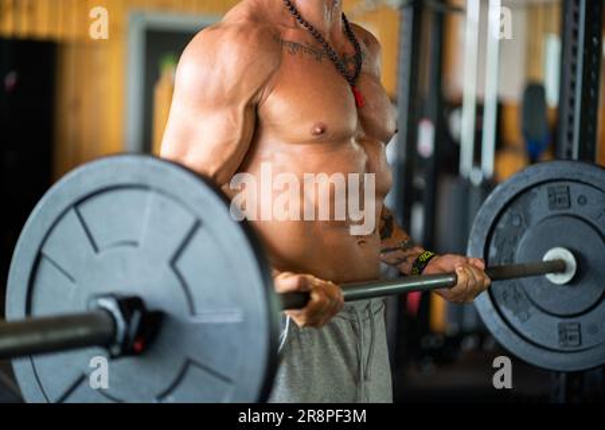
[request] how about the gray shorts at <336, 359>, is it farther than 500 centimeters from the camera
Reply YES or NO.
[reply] NO
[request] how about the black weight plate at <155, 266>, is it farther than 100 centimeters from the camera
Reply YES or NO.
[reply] YES
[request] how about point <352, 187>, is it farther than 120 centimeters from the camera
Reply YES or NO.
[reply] YES
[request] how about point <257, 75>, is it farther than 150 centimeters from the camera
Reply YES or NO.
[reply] YES
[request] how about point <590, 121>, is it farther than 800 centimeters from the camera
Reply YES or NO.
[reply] NO
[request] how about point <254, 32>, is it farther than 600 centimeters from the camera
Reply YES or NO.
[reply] NO
